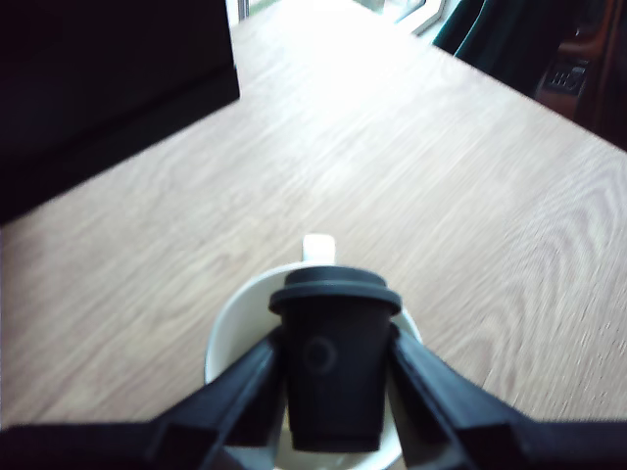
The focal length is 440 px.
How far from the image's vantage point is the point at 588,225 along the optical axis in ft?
1.03

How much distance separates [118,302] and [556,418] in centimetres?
24.8

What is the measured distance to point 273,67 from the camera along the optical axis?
1.240 ft

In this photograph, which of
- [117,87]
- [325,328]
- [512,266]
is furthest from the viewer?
[512,266]

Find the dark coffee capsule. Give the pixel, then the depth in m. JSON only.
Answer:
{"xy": [333, 363], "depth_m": 0.105}

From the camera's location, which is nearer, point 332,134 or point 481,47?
point 332,134

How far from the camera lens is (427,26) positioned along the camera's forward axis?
177.6cm

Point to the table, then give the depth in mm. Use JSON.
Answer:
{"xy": [333, 40], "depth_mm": 405}

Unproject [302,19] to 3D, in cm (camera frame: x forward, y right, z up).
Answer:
(42.0, -1.0, 20.3)

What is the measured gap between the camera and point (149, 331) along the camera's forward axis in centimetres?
24.5

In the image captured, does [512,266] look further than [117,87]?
Yes

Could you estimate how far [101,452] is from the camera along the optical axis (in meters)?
0.05

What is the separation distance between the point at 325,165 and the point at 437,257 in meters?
0.10

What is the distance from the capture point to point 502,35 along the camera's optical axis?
3.144 feet

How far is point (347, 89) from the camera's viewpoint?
0.37 metres

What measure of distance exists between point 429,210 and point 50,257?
0.24 meters

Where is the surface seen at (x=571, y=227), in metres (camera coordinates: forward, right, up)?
(0.311, 0.180, 0.005)

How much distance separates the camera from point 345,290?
0.347 feet

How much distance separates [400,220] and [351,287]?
0.20 meters
